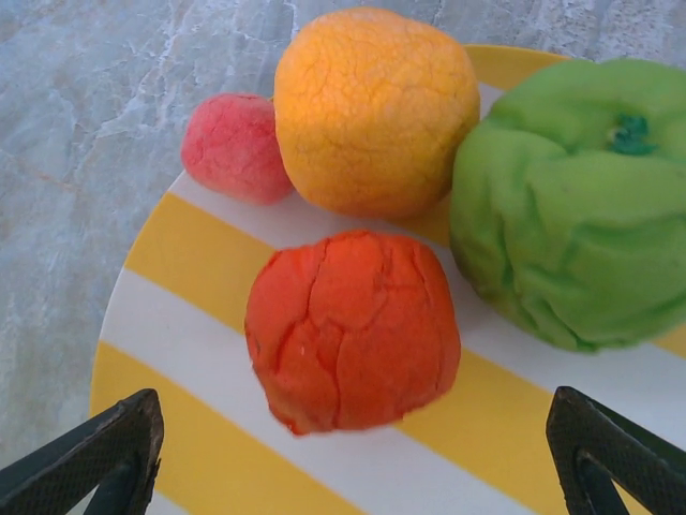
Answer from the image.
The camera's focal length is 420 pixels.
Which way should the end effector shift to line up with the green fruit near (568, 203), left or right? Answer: Right, no doubt.
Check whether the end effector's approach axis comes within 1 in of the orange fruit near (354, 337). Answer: yes
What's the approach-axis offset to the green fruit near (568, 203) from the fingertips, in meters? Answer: I'd say 0.013 m.
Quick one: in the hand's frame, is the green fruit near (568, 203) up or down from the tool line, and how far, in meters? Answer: It's 0.045 m up in the gripper's frame.
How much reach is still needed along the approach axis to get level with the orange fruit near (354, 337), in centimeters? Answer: 0.7 cm.
